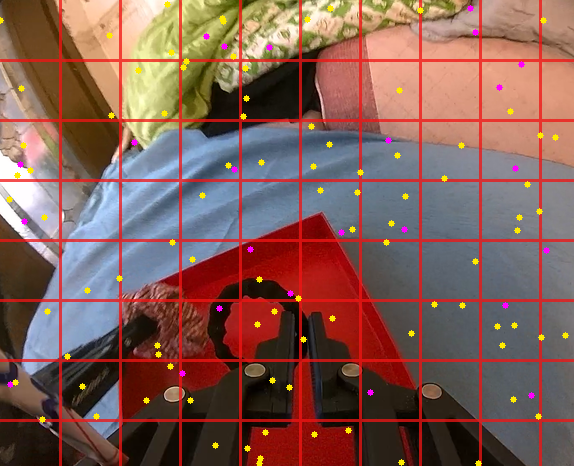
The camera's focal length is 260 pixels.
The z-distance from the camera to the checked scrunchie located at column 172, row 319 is 18.1 cm.
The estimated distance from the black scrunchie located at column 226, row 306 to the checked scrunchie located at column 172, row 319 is 6.8 cm.
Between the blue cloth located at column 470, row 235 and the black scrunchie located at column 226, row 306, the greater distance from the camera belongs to the blue cloth.
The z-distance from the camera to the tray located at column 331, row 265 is 24.1 cm.
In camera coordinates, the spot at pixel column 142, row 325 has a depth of 16.9 cm.
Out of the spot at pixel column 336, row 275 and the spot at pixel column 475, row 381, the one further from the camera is the spot at pixel column 336, row 275.
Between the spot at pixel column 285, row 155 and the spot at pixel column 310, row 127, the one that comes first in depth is the spot at pixel column 285, row 155.
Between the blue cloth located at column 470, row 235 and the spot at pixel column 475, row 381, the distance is 14.5 cm.
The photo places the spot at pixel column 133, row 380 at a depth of 19.2 cm.
